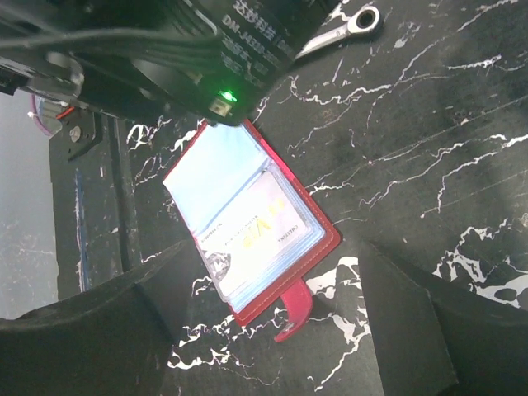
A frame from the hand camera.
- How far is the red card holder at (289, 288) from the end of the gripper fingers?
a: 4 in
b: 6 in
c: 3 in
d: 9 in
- a
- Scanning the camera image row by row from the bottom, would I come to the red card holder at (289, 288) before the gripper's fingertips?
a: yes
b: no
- a
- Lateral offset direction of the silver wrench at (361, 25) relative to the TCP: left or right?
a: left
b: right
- b
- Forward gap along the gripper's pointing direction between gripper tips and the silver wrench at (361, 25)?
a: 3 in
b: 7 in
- b
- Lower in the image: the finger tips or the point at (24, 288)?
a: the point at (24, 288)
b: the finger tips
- a
